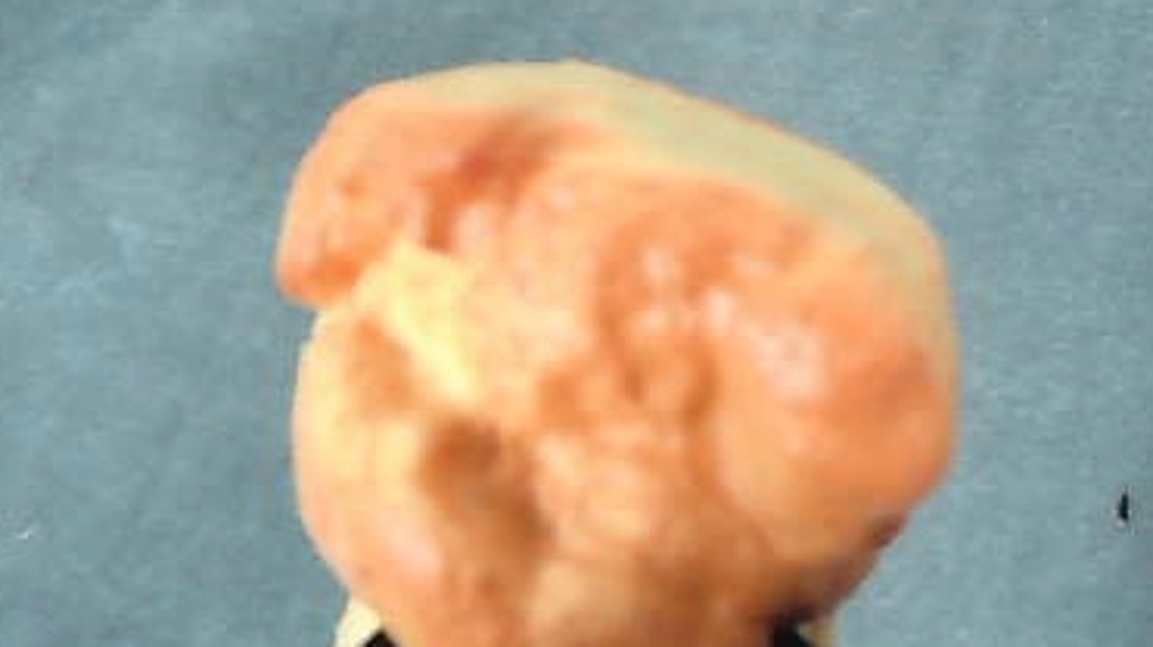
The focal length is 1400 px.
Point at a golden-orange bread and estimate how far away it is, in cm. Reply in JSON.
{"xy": [629, 387], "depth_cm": 9.0}
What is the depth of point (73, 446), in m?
0.42
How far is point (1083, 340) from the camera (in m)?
0.31
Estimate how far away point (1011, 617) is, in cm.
30.1
